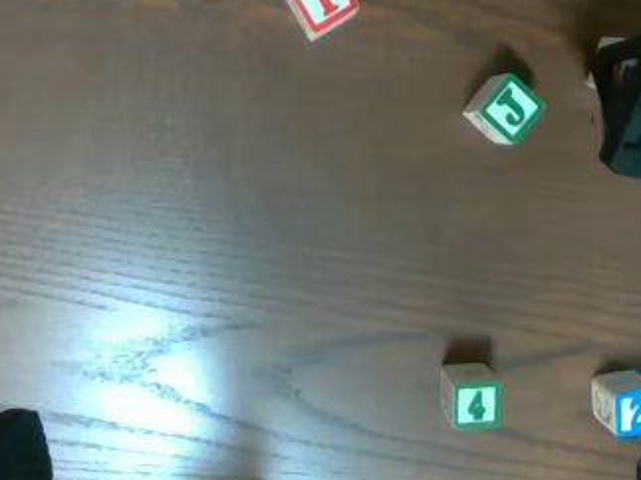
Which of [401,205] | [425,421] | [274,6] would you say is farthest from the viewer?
[425,421]

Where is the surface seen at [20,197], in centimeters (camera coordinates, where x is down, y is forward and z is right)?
(-2.5, 38.0, -17.5)

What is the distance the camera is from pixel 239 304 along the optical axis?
40.0 centimetres

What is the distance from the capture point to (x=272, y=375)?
0.410 metres

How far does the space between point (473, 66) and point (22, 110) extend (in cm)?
26.5

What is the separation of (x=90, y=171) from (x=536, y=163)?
10.64 inches

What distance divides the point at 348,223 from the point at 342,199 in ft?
0.050

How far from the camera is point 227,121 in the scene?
1.247ft

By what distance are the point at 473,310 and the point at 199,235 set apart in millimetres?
178

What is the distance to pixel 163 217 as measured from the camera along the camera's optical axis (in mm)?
388

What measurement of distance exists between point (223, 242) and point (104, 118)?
0.329 feet

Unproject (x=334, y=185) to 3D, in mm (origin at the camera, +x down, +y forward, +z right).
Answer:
(-33, 391, 9)

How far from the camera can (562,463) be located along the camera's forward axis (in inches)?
17.14

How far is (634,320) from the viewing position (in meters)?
0.421

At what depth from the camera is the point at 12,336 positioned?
0.394 m

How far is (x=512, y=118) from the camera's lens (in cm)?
36.1

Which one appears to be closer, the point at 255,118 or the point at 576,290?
the point at 255,118

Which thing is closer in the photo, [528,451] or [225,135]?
[225,135]

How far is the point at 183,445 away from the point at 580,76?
1.111 ft

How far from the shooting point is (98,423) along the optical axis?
1.337 ft

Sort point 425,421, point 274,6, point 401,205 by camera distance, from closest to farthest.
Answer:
point 274,6 → point 401,205 → point 425,421

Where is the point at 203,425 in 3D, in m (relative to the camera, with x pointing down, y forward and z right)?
(0.117, 0.413, -0.073)
